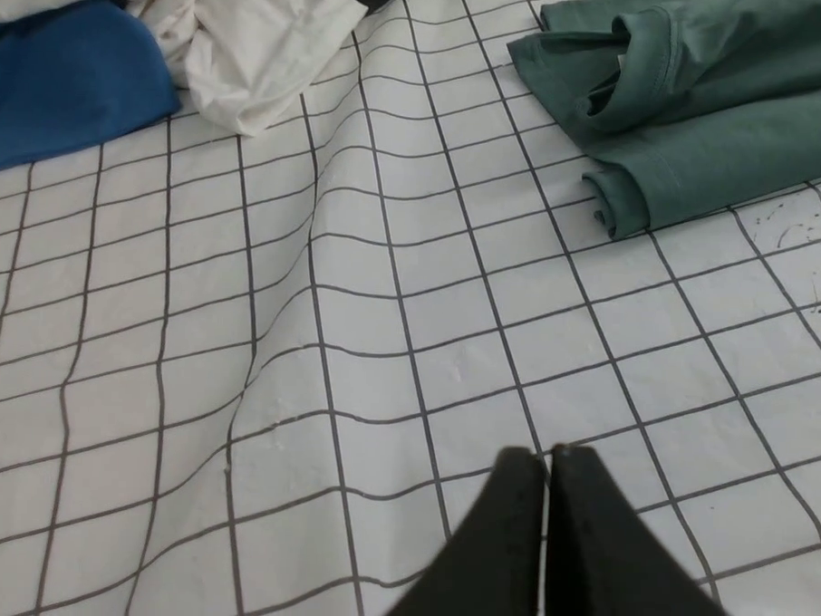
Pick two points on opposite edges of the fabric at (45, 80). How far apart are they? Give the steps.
True size ≈ 10.2 cm
Opposite edges: (30, 17), (64, 152)
Size in pixels = √((64 - 30)² + (152 - 17)²) = 139 px
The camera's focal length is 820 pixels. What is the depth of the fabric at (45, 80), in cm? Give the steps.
Depth = focal length × true size / size in pixels = 820 × 10.2 / 139 = 60.2 cm
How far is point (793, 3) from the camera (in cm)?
47.9
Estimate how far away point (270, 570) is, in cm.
33.2
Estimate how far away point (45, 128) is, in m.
0.59
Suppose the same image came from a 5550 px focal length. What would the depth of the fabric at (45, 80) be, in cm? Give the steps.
Depth = focal length × true size / size in pixels = 5550 × 10.2 / 139 = 407.3 cm
